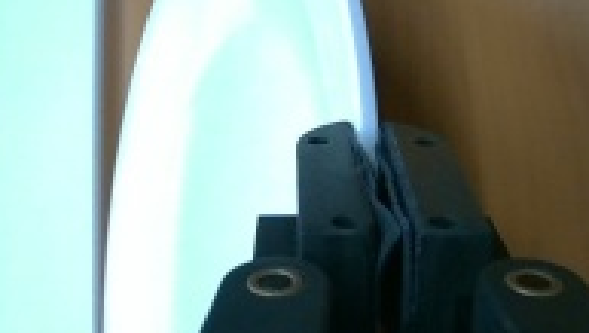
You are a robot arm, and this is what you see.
The spot at (584, 267) is at a depth of 134 mm.
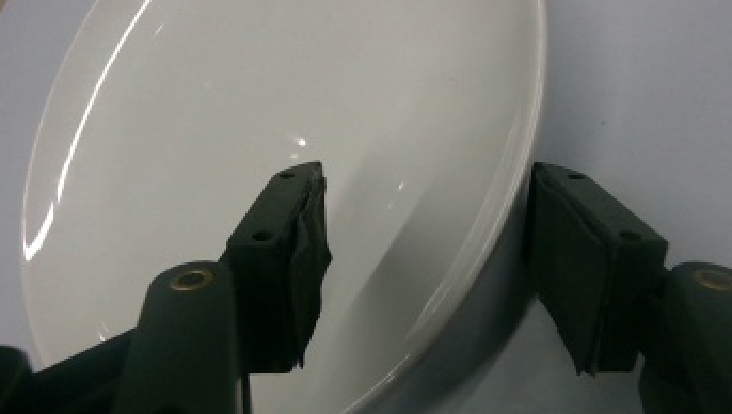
The tabletop at (715, 92) is at a depth of 92 mm.
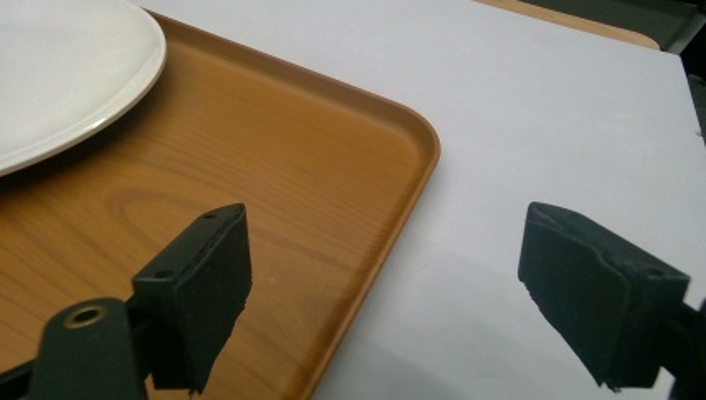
The white desk at (540, 107) is at a depth of 247 mm.
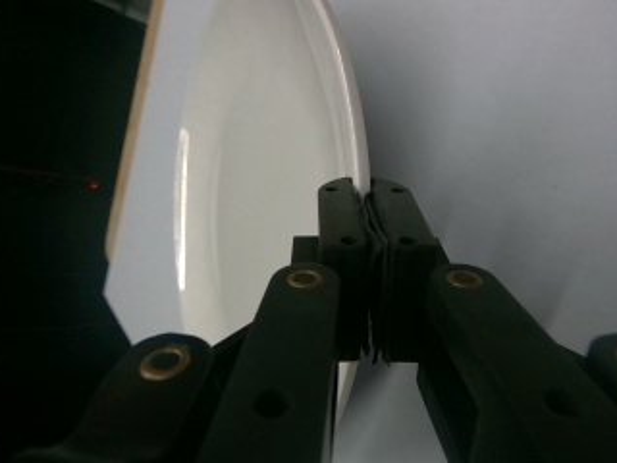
The spot at (93, 85) is at a depth of 1506 mm.
